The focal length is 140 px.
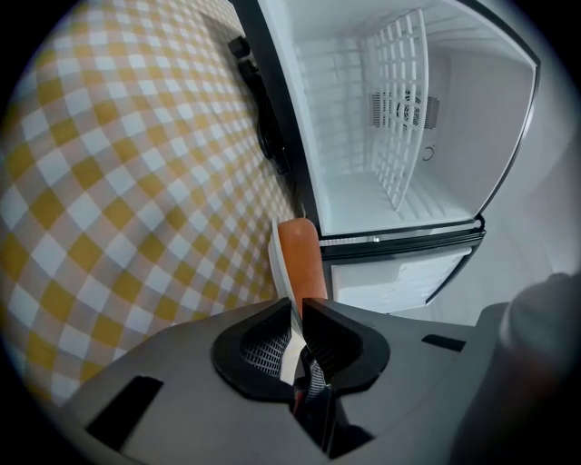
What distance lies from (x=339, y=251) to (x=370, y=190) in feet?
0.607

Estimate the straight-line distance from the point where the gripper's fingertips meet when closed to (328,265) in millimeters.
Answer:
193

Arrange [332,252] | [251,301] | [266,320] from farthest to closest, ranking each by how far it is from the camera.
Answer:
[332,252]
[251,301]
[266,320]

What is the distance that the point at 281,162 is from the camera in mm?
169

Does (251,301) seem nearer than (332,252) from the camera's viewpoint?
Yes

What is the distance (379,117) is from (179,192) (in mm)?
408

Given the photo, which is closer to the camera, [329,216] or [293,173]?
[293,173]

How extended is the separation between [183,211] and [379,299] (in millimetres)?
518

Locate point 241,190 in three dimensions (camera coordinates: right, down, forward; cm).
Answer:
(-4.6, -3.6, 11.5)

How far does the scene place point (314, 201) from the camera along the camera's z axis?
218 millimetres

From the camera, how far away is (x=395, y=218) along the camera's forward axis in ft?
0.843

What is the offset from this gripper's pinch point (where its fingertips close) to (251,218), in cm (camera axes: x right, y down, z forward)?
(-4.8, -6.6, 1.7)

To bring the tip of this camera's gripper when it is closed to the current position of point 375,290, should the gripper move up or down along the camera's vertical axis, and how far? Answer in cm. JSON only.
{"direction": "down", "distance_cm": 11.5}

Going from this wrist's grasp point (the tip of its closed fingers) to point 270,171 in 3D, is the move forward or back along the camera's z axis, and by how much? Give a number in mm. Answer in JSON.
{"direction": "forward", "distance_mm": 69}

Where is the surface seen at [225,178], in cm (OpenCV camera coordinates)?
(-5.2, -4.1, 9.5)

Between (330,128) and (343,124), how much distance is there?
0.032 m

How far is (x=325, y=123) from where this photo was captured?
0.274m

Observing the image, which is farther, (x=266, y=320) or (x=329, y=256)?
(x=329, y=256)

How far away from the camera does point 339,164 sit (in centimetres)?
36.1

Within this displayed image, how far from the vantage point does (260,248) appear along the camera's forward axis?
137mm

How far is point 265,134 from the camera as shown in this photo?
14.9cm

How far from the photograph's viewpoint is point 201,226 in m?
0.072

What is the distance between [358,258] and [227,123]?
29.2 centimetres

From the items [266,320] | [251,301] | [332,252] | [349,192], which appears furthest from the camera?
[349,192]

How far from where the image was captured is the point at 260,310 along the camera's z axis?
85 millimetres

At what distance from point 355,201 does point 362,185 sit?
0.212 feet

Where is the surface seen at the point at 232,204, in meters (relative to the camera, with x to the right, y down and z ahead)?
(-0.048, -0.021, 0.102)
